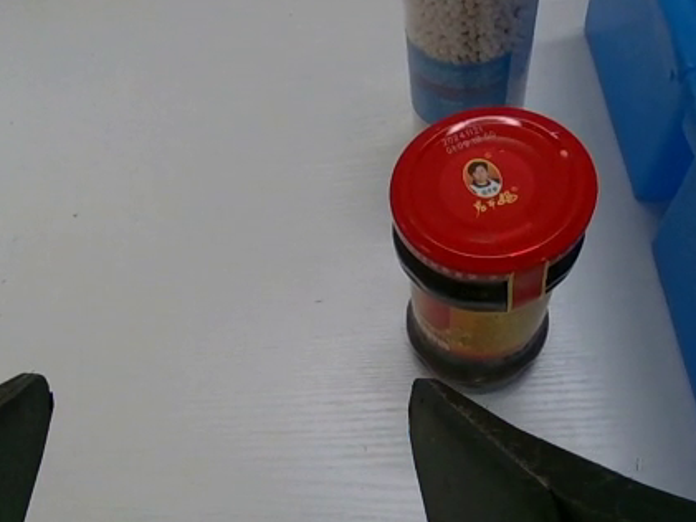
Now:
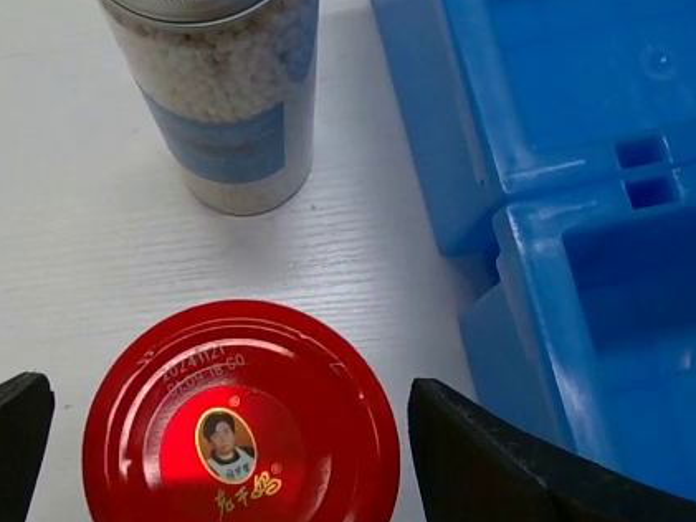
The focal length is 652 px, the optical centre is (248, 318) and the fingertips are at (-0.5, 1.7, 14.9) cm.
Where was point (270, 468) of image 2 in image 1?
[510, 189]
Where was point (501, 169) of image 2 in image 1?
[688, 54]
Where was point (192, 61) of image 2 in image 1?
[461, 5]
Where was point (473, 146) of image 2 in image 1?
[666, 48]
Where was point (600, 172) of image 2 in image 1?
out of view
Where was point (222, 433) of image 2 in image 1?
[479, 172]
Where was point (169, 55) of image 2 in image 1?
[447, 2]
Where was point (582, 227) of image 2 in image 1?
out of view
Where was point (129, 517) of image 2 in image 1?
[419, 216]
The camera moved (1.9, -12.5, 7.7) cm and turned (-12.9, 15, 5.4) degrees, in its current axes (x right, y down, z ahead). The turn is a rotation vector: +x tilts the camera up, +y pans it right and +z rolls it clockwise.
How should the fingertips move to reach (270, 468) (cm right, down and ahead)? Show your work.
In image 1: (510, 189)
Lens distortion: small
Corrected for the turn = (510, 189) rotated by (12.9, -15, -5.4) degrees = (318, 23)
Shift in y = 23 - 468 = -445 px
Pixels from centre = 23 - 318 = -295 px
Depth = (focal length · move down - pixels from centre · move ahead) / shift = (652 · (-12.5) - (-295) · 7.7) / (-445) = (-8150 - (-2271.5)) / (-445) = -5878.5 / (-445) = 13.2 cm
Right of the camera = (x - centre x) · depth / focal length = (270 - 248) · 13.2 / 652 = 0.4 cm
Down from the camera = (y - centre y) · depth / focal length = (468 - 318) · 13.2 / 652 = 3.0 cm
From the fingertips = (right, down, depth) - fingertips = (0.4, 3.0, 13.2) - (-0.5, 1.7, 14.9) = (0.9, 1.3, -1.7) cm
If I closed now, would that point be between the fingertips? yes
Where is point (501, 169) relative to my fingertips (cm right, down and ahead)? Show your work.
In image 1: (688, 54)
Lens distortion: small
Corrected for the turn = (688, 54) rotated by (12.9, -15, -5.4) degrees = (478, -122)
Shift in y = -122 - 169 = -291 px
Pixels from centre = -122 - 318 = -440 px
Depth = (focal length · move down - pixels from centre · move ahead) / shift = (652 · (-12.5) - (-440) · 7.7) / (-291) = (-8150 - (-3388)) / (-291) = -4762 / (-291) = 16.4 cm
Right of the camera = (x - centre x) · depth / focal length = (501 - 248) · 16.4 / 652 = 6.4 cm
Down from the camera = (y - centre y) · depth / focal length = (169 - 318) · 16.4 / 652 = -3.7 cm
From the fingertips = (right, down, depth) - fingertips = (6.4, -3.7, 16.4) - (-0.5, 1.7, 14.9) = (6.9, -5.4, 1.5) cm
If I closed now, would that point be between the fingertips? no
